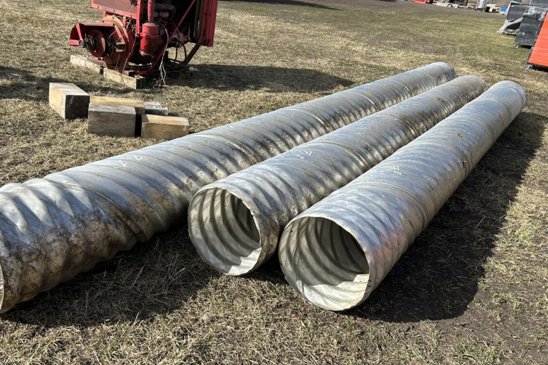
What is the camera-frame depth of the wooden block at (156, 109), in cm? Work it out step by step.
Edge pixels: (144, 107), (168, 109)
Real span parallel to the image plane ~ 26.6 cm
Span in pixels = sqrt((168 - 144)**2 + (109 - 107)**2) = 24 px
Focal length ~ 450 px
Distance from the camera = focal length * real span / span in pixels = 450 * 26.6 / 24 = 498.8 cm
